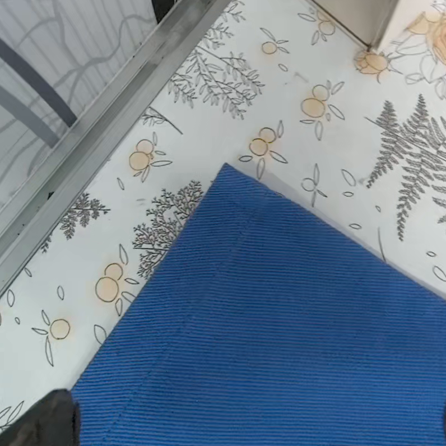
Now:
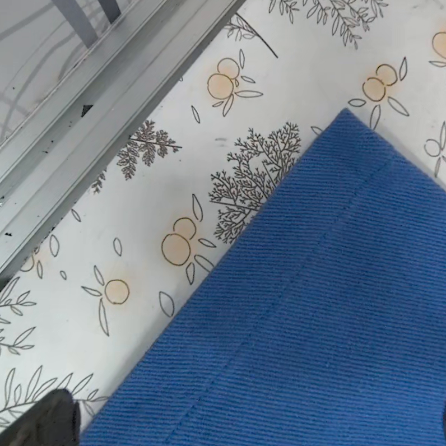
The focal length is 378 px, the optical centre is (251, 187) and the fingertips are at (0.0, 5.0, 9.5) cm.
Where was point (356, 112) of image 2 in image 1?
[242, 164]
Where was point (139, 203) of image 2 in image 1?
[78, 256]
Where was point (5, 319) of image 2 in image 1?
out of view
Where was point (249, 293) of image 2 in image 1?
[164, 316]
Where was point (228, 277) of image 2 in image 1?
[146, 304]
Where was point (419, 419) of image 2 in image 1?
[311, 405]
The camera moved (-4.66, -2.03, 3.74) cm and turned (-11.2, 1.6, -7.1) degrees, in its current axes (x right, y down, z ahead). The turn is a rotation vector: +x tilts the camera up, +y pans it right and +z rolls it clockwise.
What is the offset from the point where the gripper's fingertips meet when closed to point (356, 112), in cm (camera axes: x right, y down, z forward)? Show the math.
Same point in image 1: (242, 164)
Lens distortion: small
With the camera's turn undone = (242, 164) rotated by (11.2, -1.6, 7.1) degrees = (239, 86)
Parallax in x = 239 - 356 = -117 px
Pixels from centre = 239 - 251 = -12 px
Depth = (focal length · move right - pixels from centre · move ahead) / parallax = (378 · (-4.66) - (-12) · 3.74) / (-117) = (-1761.48 - (-44.88)) / (-117) = -1716.6 / (-117) = 14.7 cm
Right of the camera = (x - centre x) · depth / focal length = (356 - 251) · 14.7 / 378 = 4.1 cm
Down from the camera = (y - centre y) · depth / focal length = (112 - 187) · 14.7 / 378 = -2.9 cm
From the fingertips = (right, down, depth) - fingertips = (4.1, -2.9, 14.7) - (0.0, 5.0, 9.5) = (4.1, -7.9, 5.2) cm
If I closed now, would that point be between the fingertips? no
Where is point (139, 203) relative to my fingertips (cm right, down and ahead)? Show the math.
Same point in image 1: (78, 256)
Lens distortion: small
With the camera's turn undone = (78, 256) rotated by (11.2, -1.6, 7.1) degrees = (64, 159)
Parallax in x = 64 - 139 = -75 px
Pixels from centre = 64 - 251 = -187 px
Depth = (focal length · move right - pixels from centre · move ahead) / parallax = (378 · (-4.66) - (-187) · 3.74) / (-75) = (-1761.48 - (-699.38)) / (-75) = -1062.1 / (-75) = 14.2 cm
Right of the camera = (x - centre x) · depth / focal length = (139 - 251) · 14.2 / 378 = -4.2 cm
Down from the camera = (y - centre y) · depth / focal length = (203 - 187) · 14.2 / 378 = 0.6 cm
From the fingertips = (right, down, depth) - fingertips = (-4.2, 0.6, 14.2) - (0.0, 5.0, 9.5) = (-4.2, -4.4, 4.7) cm
If I closed now, would that point be between the fingertips? no
